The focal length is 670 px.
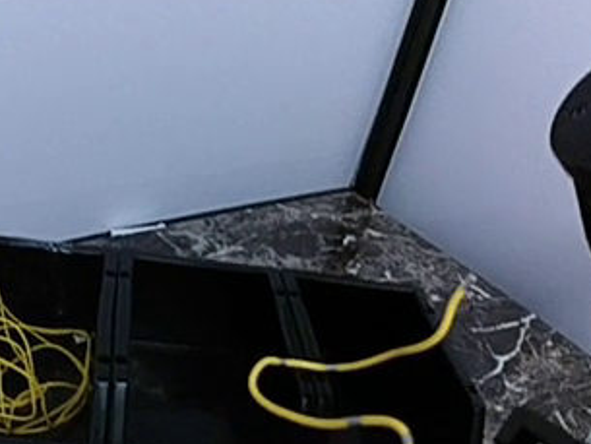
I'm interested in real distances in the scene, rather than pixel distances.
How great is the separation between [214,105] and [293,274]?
0.888 feet

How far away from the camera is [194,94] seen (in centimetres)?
66.8

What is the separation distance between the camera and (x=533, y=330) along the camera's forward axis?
0.686m

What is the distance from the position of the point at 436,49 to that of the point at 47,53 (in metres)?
0.522

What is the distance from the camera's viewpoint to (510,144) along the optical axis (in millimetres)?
802

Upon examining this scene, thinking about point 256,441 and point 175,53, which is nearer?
point 256,441

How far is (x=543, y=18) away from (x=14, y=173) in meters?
0.611

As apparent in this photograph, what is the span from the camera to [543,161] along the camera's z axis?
2.532 ft

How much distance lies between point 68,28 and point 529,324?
0.556m

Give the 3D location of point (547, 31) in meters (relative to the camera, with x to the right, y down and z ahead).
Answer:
(0.300, -0.235, 0.744)

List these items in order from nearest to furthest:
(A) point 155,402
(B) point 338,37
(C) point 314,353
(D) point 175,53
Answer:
1. (C) point 314,353
2. (A) point 155,402
3. (D) point 175,53
4. (B) point 338,37

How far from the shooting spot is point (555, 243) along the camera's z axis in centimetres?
77.5

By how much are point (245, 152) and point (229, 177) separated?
0.113ft

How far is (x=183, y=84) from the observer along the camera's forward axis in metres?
0.653

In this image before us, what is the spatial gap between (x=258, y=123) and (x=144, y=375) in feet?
1.213

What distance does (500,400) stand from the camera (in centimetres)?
56.1

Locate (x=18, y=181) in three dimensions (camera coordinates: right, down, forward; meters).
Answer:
(-0.250, -0.042, 0.568)

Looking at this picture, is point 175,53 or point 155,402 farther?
point 175,53

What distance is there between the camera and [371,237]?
30.68 inches

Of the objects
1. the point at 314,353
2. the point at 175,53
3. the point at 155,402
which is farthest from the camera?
the point at 175,53

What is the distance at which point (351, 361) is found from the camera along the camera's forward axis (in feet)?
1.762

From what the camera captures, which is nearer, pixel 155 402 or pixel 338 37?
pixel 155 402

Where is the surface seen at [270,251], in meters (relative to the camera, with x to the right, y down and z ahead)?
(-0.026, 0.030, 0.687)
